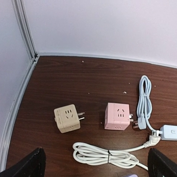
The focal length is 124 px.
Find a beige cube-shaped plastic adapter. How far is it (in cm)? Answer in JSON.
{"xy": [67, 118], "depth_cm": 30.1}
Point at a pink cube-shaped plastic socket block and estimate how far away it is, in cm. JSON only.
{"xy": [117, 116], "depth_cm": 31.2}
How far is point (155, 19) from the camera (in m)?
0.385
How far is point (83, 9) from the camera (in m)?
0.379
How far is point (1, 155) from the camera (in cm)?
26.4
